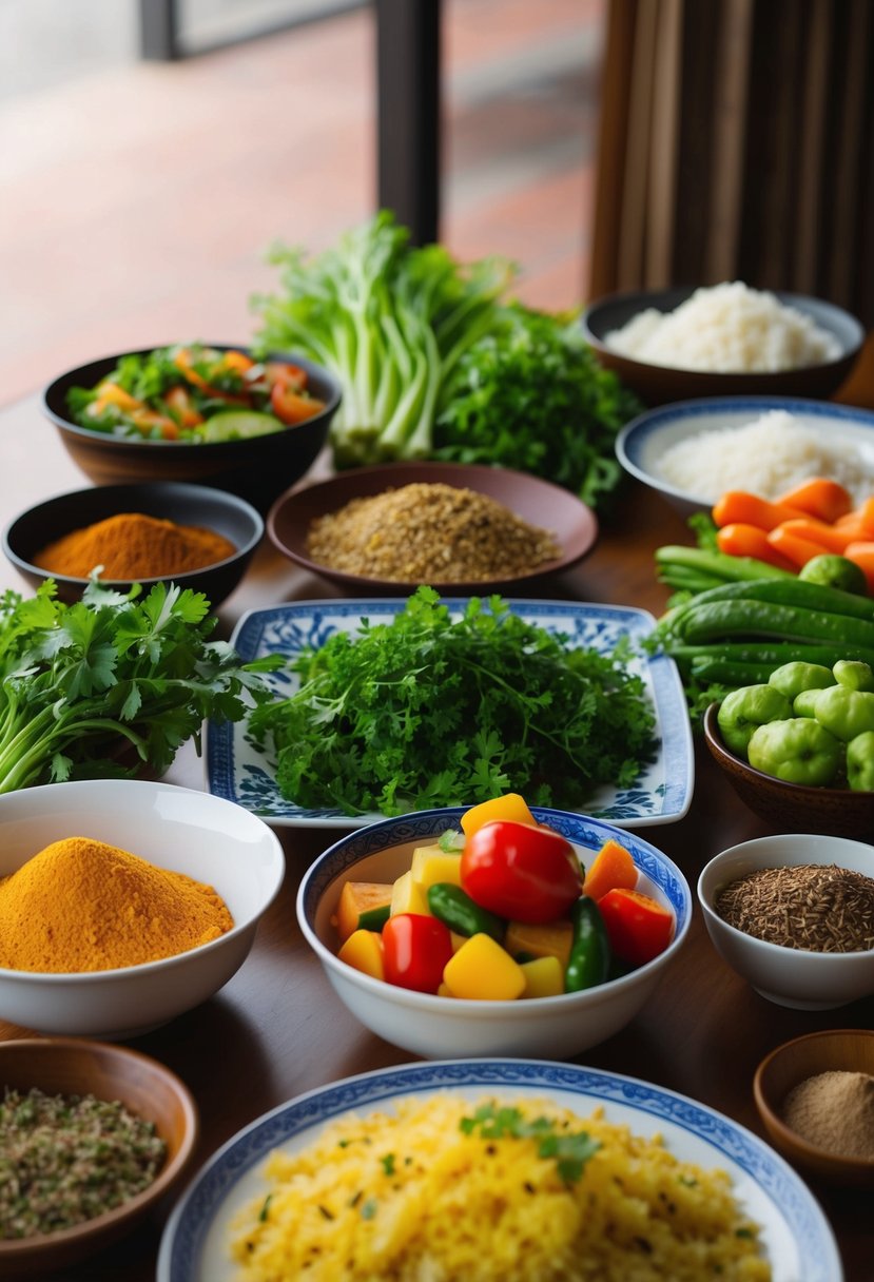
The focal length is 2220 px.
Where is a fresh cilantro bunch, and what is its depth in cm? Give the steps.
Position in the image: (452, 714)
Edge pixels: (249, 722), (648, 706)
Size in the image = sqrt((648 - 249)^2 + (722 - 706)^2) = 399 px
True size: about 21.7 cm
Depth = focal length * true size / size in the image = 2220 * 21.7 / 399 = 120.7 cm
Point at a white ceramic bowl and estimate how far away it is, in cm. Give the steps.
Position in the image: (463, 1015)
Edge pixels: (302, 927), (663, 973)
Size in the image = sqrt((663 - 302)^2 + (973 - 927)^2) = 364 px
True size: about 16.5 cm
Depth = focal length * true size / size in the image = 2220 * 16.5 / 364 = 100.6 cm
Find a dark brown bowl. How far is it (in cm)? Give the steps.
Position in the image: (459, 476)
Edge pixels: (267, 517), (595, 520)
Size in the image = sqrt((595 - 267)^2 + (520 - 517)^2) = 328 px
True size: about 22.7 cm
Depth = focal length * true size / size in the image = 2220 * 22.7 / 328 = 153.6 cm
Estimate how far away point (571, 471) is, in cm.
160.3
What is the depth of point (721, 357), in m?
1.73
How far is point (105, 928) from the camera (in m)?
1.04
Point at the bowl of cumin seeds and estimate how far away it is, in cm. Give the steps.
Position in the image: (431, 527)
Edge pixels: (267, 527), (598, 529)
Size in the image = sqrt((598 - 267)^2 + (529 - 527)^2) = 331 px
True size: about 21.8 cm
Depth = focal length * true size / size in the image = 2220 * 21.8 / 331 = 146.2 cm
